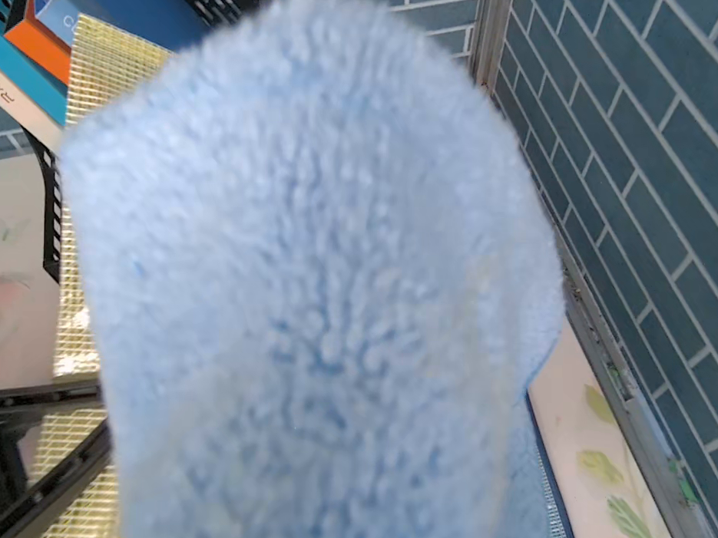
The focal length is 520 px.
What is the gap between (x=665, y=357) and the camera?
0.51m

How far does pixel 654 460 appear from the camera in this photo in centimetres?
51.5

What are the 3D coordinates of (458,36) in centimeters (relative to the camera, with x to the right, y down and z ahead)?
(14.4, -31.4, 73.9)

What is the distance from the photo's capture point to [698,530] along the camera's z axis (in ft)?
1.62

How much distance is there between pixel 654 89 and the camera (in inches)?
17.71

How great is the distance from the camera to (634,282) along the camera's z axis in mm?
537

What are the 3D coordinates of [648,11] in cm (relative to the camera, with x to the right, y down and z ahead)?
(25.1, -20.9, 44.0)

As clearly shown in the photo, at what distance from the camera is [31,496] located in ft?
0.58

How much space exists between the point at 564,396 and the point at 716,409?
128 millimetres

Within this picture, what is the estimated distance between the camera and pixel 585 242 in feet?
2.03

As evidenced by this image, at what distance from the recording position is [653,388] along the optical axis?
54.7cm

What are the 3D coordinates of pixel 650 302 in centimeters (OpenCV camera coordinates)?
(29.4, 3.1, 51.8)

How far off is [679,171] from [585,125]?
0.15 metres

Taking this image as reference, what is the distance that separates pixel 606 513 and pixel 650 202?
0.884 ft

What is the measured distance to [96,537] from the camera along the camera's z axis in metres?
0.18
